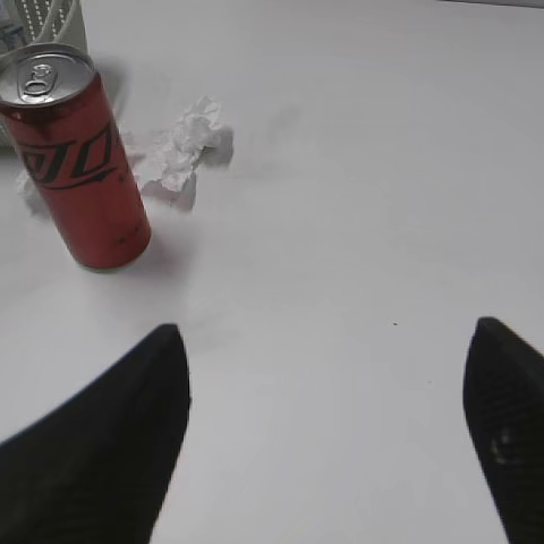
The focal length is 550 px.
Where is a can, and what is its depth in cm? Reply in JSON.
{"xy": [45, 91], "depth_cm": 28.3}
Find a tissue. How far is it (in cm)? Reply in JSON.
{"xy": [164, 158], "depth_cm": 43.5}
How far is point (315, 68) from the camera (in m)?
0.551
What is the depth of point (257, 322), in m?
0.367
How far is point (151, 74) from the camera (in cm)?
52.9
